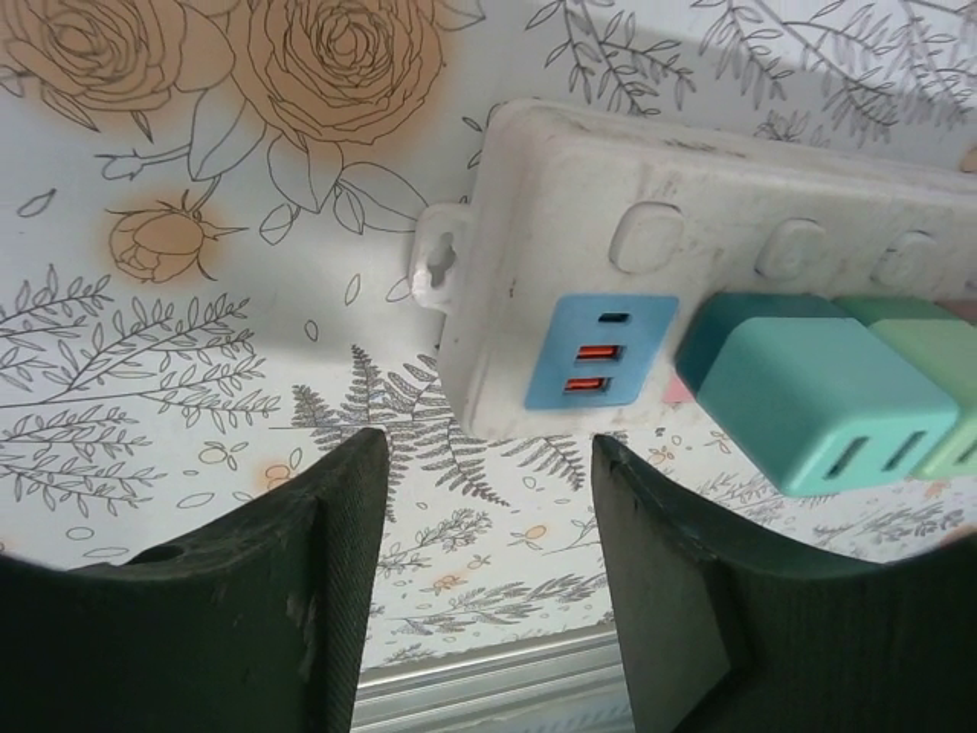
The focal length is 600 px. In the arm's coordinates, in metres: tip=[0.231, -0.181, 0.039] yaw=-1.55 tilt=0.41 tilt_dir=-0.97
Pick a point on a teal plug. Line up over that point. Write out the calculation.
Teal plug: at (817, 400)
Going straight down, the gripper lands at: (484, 436)
Error right in the picture ≈ 0.060 m
Error up in the picture ≈ 0.025 m
Picture right, in the arm's axes = (cos(yaw), sin(yaw)) = (cos(-1.55), sin(-1.55)) = (0.021, -1.000)
Picture up, in the arm's axes = (-sin(yaw), cos(yaw)) = (1.000, 0.021)
Move = error right × picture right + error up × picture up = 0.060 × (0.021, -1.000) + 0.025 × (1.000, 0.021) = (0.026, -0.059) m
Goal = tip + move = (0.231, -0.181) + (0.026, -0.059) = (0.257, -0.240) m
Distance to move = √(0.026² + (-0.059)²) = 0.064 m
Already lined up (within 0.02 m)? 0.064 ≥ 0.02, so no
